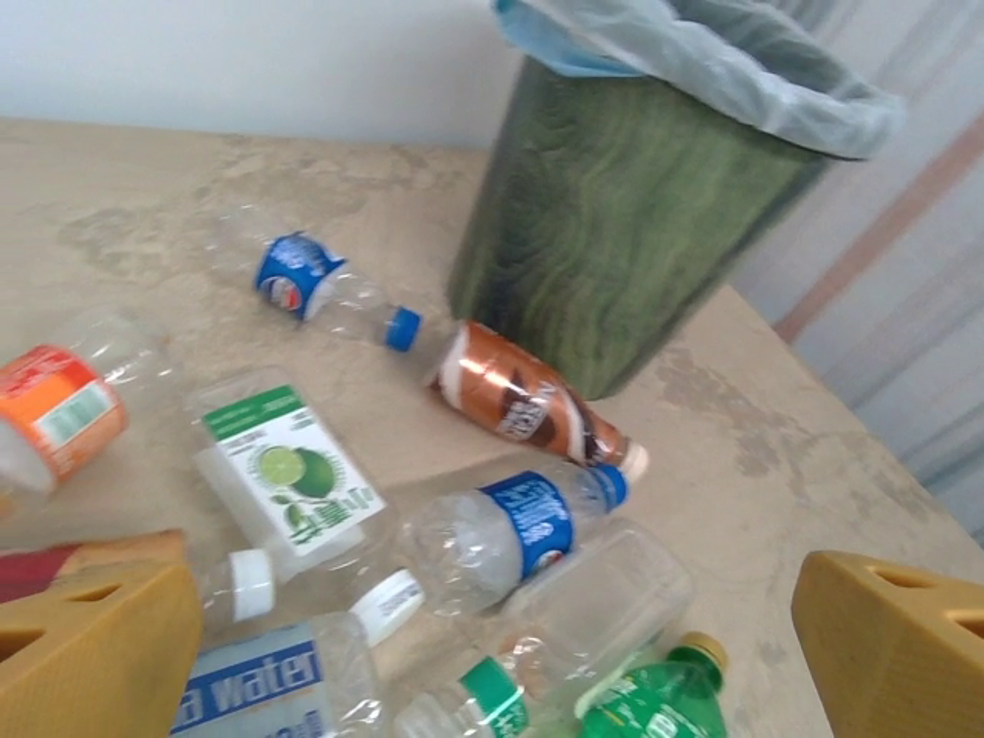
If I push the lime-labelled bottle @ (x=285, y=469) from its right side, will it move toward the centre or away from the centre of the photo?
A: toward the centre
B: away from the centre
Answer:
B: away from the centre
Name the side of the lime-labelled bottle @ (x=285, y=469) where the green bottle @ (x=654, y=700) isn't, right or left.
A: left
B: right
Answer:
A: left
